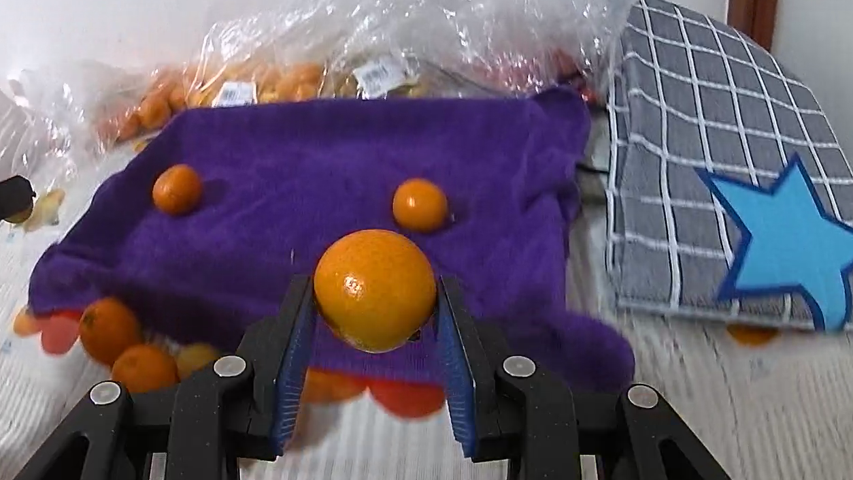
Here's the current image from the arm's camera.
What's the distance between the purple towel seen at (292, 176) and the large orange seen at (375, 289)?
0.240m
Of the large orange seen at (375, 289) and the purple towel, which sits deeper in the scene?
The purple towel
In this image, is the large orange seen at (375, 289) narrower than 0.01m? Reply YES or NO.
NO
